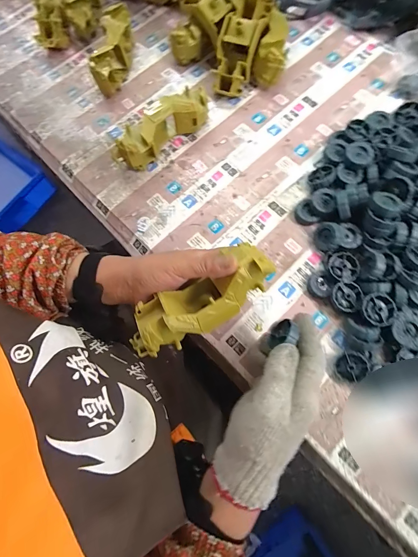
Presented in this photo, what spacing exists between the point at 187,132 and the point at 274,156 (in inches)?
5.88

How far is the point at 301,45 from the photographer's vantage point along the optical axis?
546 mm

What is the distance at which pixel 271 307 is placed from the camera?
411 millimetres

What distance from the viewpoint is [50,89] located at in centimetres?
55.3

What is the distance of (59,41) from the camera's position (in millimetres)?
558

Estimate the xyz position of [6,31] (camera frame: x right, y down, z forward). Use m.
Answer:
(-0.421, -0.511, 0.611)

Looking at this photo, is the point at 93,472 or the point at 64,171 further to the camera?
the point at 64,171

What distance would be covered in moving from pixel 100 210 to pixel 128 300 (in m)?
0.20

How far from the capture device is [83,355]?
0.965ft

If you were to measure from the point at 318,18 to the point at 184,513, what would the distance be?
0.80 meters

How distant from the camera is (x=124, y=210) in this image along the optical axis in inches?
18.16

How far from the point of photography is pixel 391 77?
498mm

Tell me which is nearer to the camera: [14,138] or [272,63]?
[272,63]

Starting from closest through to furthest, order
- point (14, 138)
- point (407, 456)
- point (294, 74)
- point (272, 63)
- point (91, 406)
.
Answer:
point (91, 406) → point (407, 456) → point (272, 63) → point (294, 74) → point (14, 138)

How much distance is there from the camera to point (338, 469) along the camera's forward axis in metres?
0.35

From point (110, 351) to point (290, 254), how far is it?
0.28 m

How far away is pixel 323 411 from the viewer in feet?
1.23

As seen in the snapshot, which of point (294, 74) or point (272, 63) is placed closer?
point (272, 63)

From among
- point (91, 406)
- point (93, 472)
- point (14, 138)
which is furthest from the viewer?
point (14, 138)

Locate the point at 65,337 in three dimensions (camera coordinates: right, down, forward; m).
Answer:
(-0.140, 0.057, 0.287)

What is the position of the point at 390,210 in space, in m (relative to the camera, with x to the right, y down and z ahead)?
(0.233, -0.088, 0.378)

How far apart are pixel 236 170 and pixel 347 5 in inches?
16.01

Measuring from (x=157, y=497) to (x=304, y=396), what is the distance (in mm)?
158
